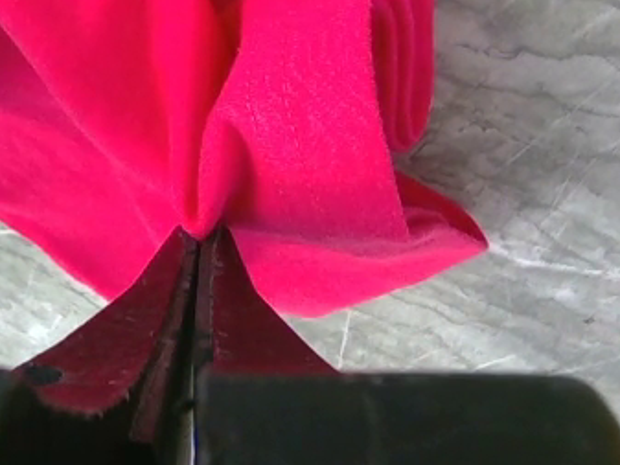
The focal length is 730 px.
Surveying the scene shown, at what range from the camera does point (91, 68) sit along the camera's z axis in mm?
164

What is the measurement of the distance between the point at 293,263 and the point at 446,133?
0.049 metres

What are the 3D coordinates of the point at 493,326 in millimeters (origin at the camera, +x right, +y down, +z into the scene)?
(49, 24, 204)

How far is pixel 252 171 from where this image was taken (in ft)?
0.469

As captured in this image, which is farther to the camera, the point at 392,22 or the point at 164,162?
the point at 164,162

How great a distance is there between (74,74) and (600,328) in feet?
0.471

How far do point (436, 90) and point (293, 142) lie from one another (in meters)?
0.045

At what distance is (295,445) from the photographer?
33mm

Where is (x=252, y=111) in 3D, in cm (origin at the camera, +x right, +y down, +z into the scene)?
(-1.1, -2.4, 13.9)

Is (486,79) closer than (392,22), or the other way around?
(392,22)

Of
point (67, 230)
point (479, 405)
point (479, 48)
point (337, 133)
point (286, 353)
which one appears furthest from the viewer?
point (67, 230)

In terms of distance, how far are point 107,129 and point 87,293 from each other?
0.119m

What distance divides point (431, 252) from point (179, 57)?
0.247ft

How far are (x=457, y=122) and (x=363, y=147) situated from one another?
42mm

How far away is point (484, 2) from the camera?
5.91 inches

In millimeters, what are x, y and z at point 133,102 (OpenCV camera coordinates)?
(-42, -31, 167)

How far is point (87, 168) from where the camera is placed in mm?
224

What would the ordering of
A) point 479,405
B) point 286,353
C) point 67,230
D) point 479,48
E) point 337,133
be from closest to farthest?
point 479,405 → point 286,353 → point 337,133 → point 479,48 → point 67,230

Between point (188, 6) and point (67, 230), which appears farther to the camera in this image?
point (67, 230)

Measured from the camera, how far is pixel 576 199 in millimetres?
171

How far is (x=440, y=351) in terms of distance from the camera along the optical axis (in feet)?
0.714

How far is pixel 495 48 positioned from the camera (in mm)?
156

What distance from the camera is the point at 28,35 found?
16.4 centimetres
